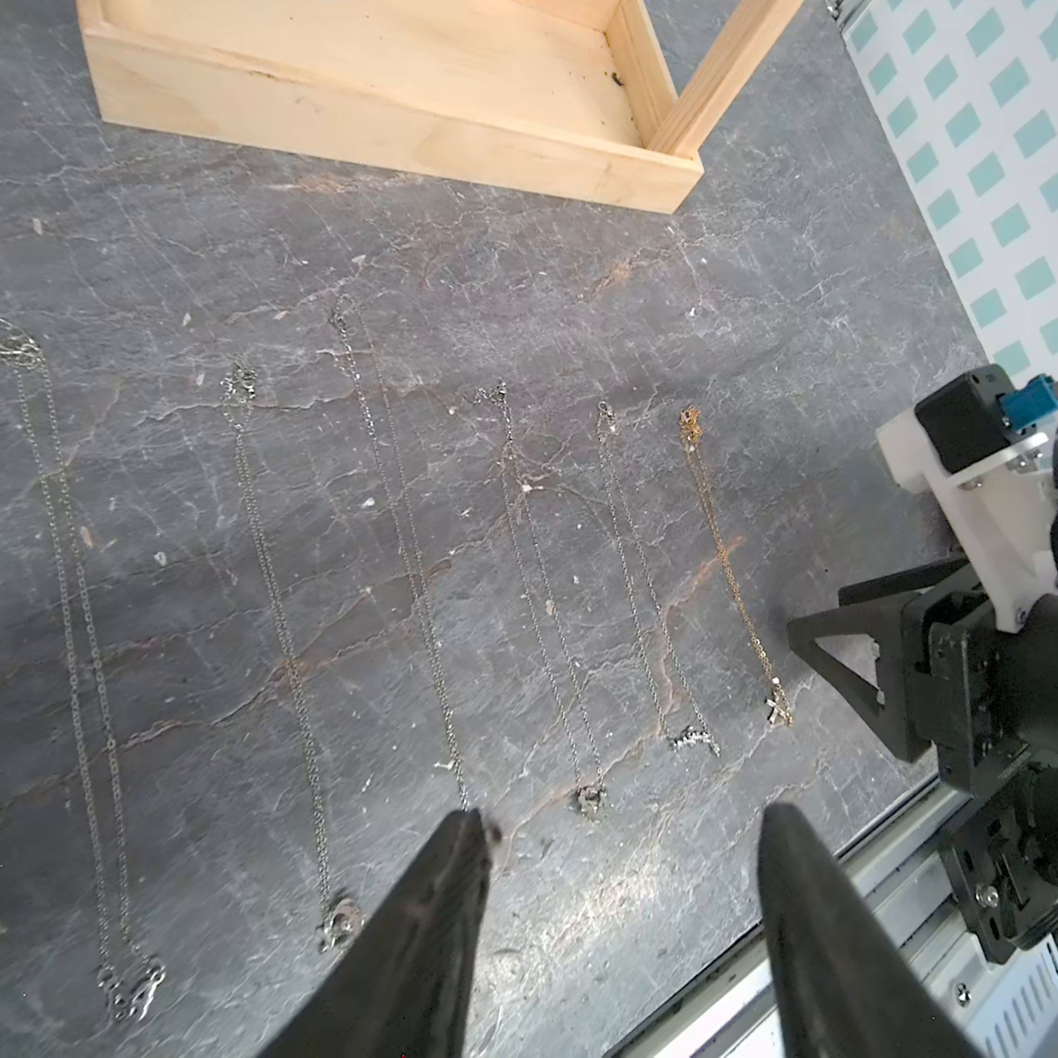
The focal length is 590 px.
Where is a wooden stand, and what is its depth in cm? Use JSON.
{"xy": [511, 93], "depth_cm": 35.9}
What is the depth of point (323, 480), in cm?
23.9
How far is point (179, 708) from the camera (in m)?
0.194
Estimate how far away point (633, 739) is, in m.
0.271
